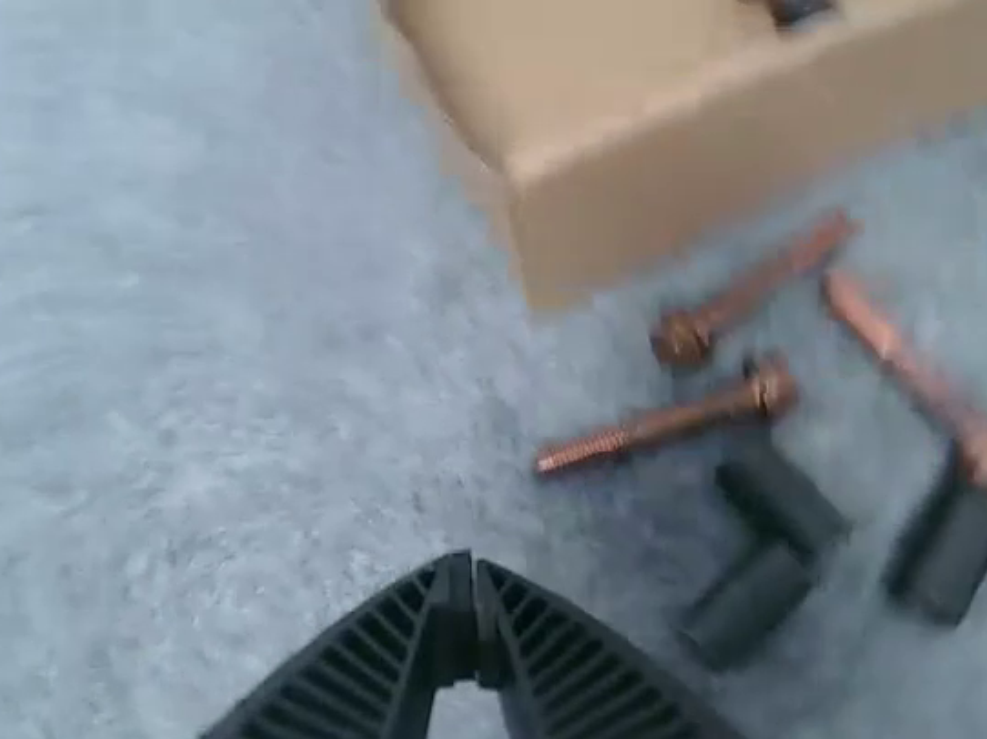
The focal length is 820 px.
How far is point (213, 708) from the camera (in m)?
0.229
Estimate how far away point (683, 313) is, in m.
0.237
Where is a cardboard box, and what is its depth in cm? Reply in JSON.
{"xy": [612, 128], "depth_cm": 20.1}
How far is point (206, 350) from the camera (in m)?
0.272
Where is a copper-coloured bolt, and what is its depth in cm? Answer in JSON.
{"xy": [763, 392], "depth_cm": 22.9}
